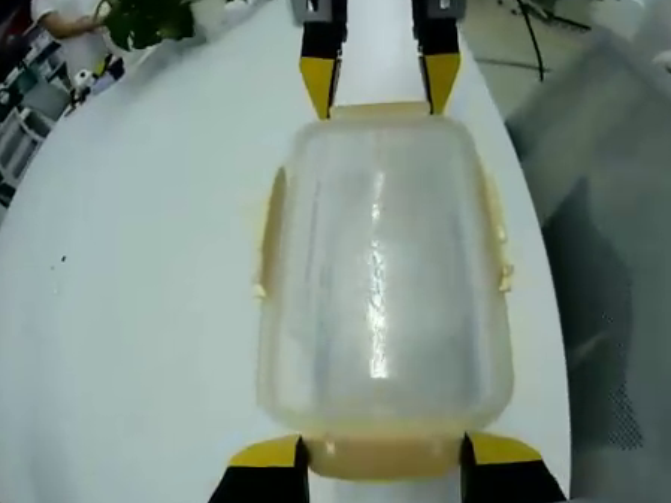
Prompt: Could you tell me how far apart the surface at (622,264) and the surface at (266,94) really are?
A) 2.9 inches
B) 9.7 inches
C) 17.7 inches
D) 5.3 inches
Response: C

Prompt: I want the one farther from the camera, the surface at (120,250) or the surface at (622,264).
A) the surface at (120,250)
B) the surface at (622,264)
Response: A

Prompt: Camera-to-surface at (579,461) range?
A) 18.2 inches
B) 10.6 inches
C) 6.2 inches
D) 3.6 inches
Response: C

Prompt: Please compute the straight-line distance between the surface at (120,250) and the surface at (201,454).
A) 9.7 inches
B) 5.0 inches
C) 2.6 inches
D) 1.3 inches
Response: A

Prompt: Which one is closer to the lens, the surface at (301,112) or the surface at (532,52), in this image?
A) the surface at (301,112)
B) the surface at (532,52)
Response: A

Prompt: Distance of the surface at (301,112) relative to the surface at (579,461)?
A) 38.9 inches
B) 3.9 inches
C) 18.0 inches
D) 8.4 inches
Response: C

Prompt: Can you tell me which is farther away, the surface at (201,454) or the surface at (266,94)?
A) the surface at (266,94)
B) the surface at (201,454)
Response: A

